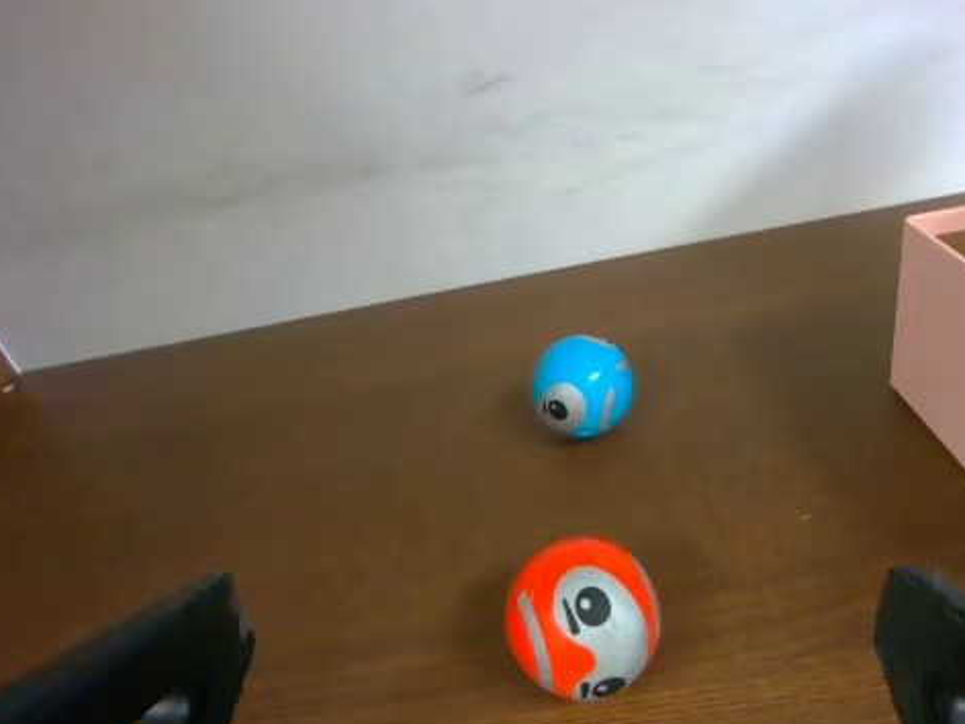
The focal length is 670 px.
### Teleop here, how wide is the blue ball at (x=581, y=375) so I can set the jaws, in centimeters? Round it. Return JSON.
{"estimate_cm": 6}

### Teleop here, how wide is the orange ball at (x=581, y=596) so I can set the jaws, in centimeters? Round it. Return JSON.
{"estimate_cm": 5}

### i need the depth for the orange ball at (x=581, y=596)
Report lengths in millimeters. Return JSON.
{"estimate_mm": 227}

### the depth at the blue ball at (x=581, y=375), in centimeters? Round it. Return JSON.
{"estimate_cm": 37}

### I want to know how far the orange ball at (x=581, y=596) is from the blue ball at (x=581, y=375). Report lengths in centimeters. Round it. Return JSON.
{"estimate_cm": 16}

